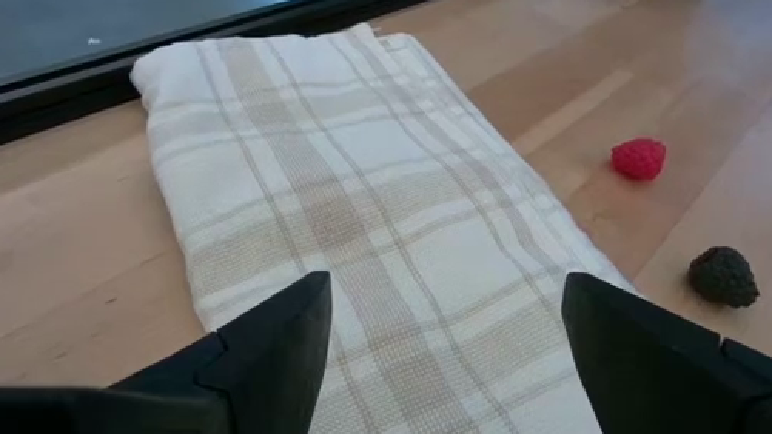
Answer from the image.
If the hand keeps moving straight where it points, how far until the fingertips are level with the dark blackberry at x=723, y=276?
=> 10.9 cm
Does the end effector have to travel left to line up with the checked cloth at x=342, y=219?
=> yes
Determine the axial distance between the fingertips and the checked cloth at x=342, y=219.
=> 11.3 cm
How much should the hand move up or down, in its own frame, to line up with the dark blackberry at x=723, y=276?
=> down by 5.3 cm
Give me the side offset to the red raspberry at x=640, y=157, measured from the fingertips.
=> right by 12.8 cm
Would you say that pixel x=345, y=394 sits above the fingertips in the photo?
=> no
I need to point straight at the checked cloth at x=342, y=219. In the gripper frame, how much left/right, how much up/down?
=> left by 3.3 cm, down by 2.6 cm
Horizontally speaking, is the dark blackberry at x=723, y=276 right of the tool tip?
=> yes
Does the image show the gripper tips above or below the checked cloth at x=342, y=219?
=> below
